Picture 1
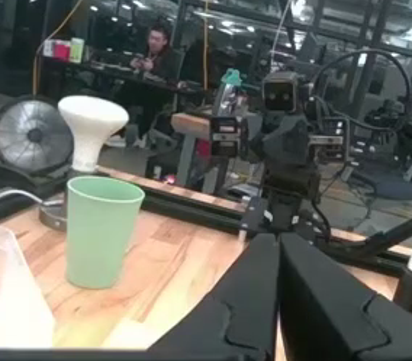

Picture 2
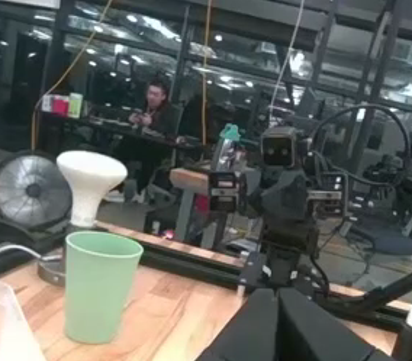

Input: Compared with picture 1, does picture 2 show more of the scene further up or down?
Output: up
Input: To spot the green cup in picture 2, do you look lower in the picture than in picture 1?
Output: yes
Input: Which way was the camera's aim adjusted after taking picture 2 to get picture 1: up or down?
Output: down
